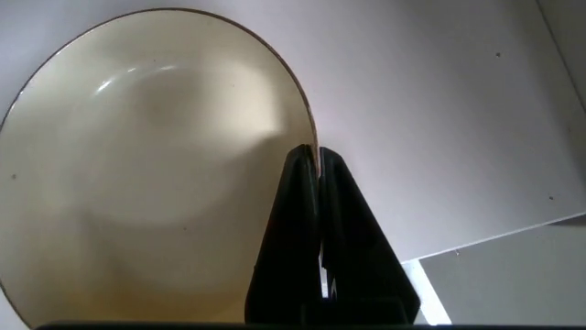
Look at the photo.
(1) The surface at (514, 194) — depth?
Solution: 5.8 inches
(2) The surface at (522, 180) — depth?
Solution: 5.8 inches
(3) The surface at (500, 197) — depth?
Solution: 5.8 inches
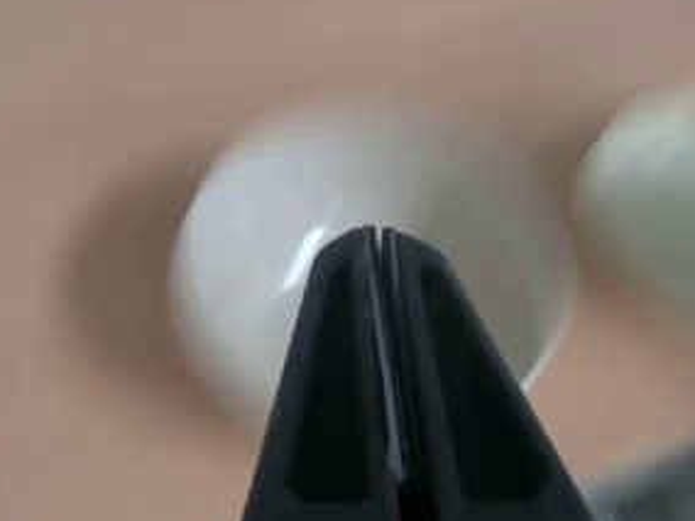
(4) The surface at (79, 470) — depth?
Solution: 12.6 inches
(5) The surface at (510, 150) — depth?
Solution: 17.4 inches
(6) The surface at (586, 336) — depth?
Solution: 16.0 inches
